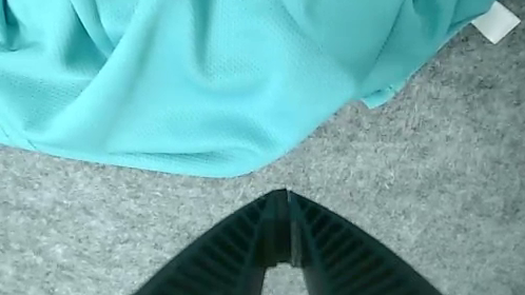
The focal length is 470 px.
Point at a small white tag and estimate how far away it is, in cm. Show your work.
Location: (494, 23)
Endpoints: (483, 34), (509, 11)
Span in pixels = sqrt((509 - 483)**2 + (34 - 11)**2) = 35 px
Physical span ~ 1.3 cm
Depth = focal length * physical span / span in pixels = 470 * 1.3 / 35 = 17.5 cm
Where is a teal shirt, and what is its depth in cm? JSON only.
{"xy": [181, 18], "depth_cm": 15.8}
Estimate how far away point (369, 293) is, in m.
0.09
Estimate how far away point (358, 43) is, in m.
0.16
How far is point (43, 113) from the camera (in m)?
0.18
